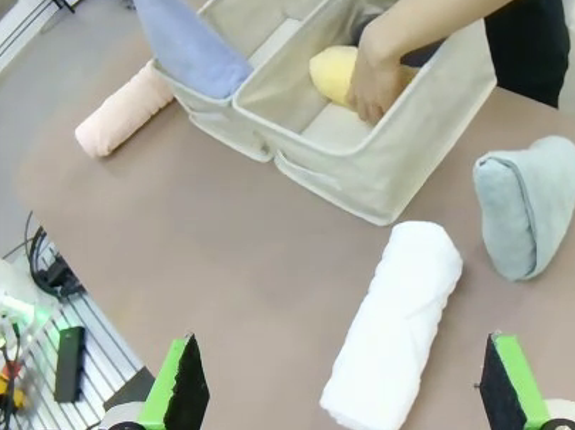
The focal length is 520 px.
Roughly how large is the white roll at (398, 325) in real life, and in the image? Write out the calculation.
Actual size: about 21.9 cm
Edges: (354, 429), (441, 227)
Apparent size = sqrt((441 - 354)^2 + (429 - 227)^2) = 220 px
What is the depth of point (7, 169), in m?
2.701
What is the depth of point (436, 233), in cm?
51.8
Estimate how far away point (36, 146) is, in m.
1.037
